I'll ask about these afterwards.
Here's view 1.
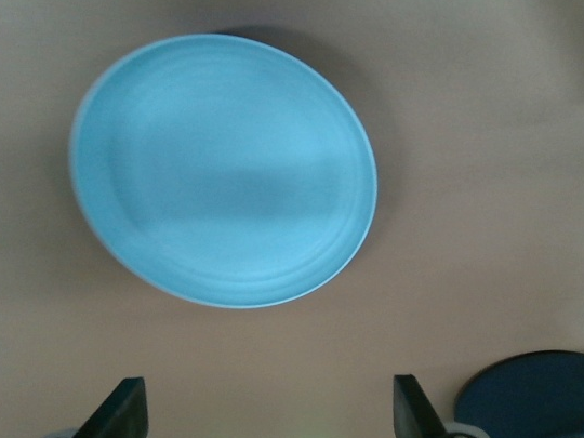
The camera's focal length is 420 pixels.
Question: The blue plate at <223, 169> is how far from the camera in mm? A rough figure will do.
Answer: Estimated at 296 mm.

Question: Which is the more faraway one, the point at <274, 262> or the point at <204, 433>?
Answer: The more distant is the point at <204, 433>.

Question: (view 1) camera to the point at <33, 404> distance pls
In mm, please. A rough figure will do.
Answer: Depth: 455 mm.

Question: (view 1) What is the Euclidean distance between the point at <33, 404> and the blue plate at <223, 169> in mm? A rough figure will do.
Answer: Somewhere around 371 mm.

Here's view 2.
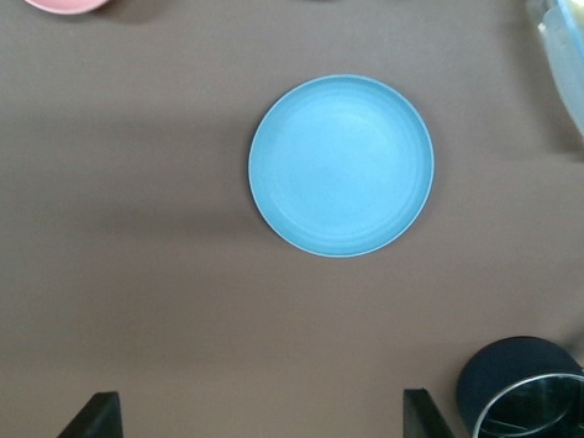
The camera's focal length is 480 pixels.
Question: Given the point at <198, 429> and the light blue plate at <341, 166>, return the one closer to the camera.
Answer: The light blue plate at <341, 166>, it seems.

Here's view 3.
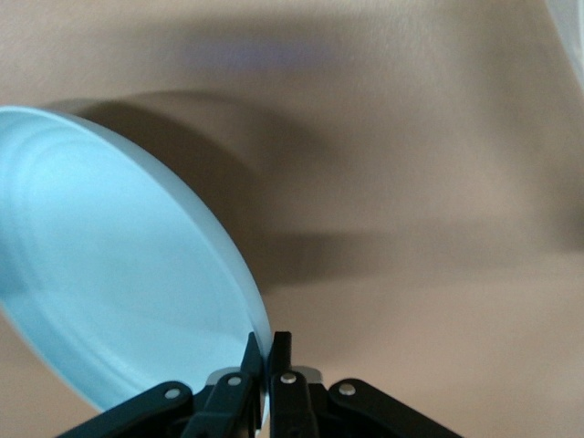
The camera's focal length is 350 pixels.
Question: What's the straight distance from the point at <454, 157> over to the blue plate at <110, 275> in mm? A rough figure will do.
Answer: About 187 mm.

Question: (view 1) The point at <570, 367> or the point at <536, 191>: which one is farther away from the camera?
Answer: The farther one is the point at <570, 367>.

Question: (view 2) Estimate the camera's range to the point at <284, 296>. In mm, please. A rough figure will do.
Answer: It's about 585 mm away.

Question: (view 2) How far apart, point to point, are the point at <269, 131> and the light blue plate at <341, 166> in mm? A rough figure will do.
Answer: Best guess: 88 mm.

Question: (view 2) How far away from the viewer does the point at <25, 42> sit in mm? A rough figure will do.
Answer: It's about 508 mm away.

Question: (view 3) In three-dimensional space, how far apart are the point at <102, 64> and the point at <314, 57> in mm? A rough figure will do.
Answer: About 101 mm, straight-line.

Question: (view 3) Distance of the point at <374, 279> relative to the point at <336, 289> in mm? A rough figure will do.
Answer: Somewhere around 24 mm.

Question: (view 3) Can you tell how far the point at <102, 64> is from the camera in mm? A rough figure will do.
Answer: Maybe 167 mm.

